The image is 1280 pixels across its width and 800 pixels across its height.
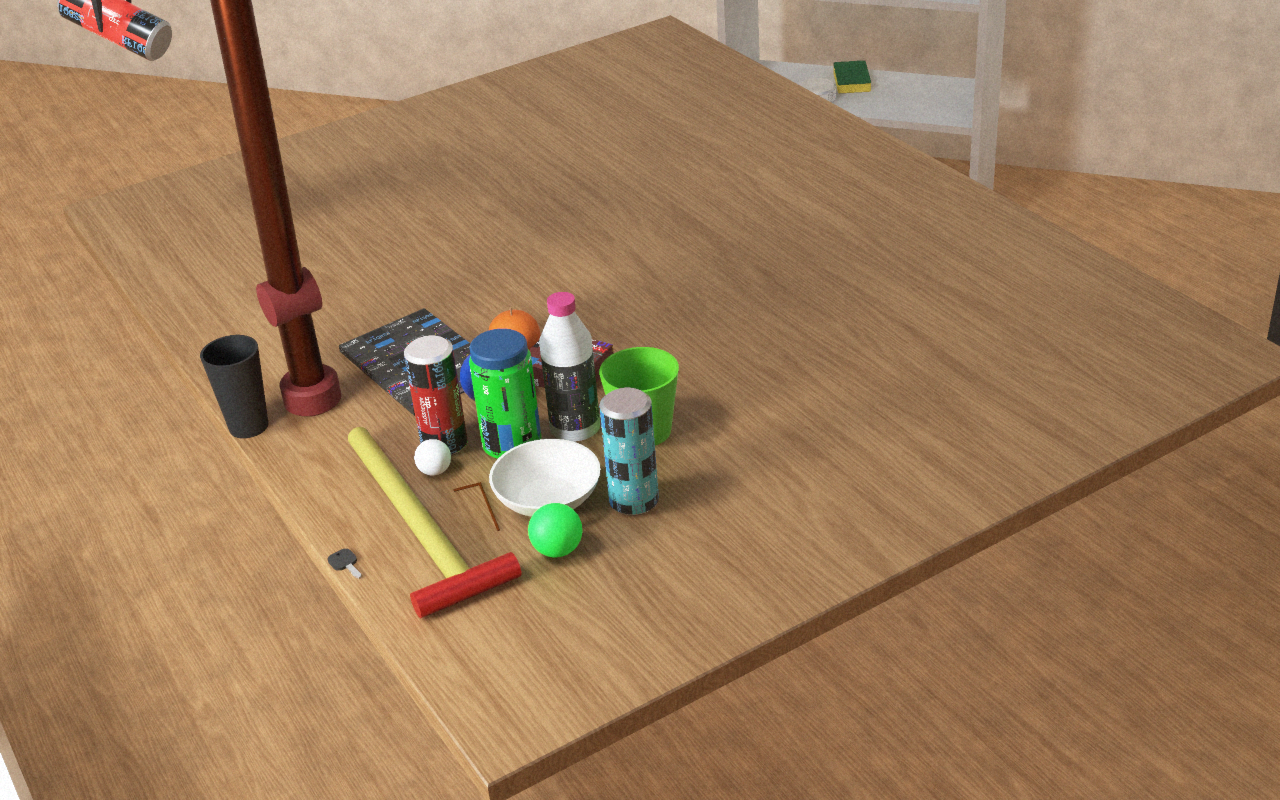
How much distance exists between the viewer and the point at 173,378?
3414mm

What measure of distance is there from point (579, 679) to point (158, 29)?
3.275ft

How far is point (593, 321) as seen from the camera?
79.16 inches

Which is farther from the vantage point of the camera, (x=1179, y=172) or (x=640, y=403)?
(x=1179, y=172)

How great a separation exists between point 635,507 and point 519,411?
6.80 inches

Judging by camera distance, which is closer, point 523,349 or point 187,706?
point 523,349

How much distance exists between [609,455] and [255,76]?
0.53m

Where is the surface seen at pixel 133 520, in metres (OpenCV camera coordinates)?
(-0.954, 0.227, 3.032)

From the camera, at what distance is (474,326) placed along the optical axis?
6.627 ft

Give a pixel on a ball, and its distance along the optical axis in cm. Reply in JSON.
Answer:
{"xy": [432, 457], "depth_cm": 175.3}

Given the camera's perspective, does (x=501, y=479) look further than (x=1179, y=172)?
No

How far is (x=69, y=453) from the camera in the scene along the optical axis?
322.0cm

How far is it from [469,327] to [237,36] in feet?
1.75

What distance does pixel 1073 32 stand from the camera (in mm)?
3682

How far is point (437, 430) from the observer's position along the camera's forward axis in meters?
1.78

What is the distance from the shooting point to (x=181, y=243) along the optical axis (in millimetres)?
2244

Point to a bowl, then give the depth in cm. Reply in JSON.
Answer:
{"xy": [544, 475], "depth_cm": 175.7}

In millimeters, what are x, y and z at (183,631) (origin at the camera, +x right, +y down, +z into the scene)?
(-787, 399, 2775)

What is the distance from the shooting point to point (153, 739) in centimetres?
257.5
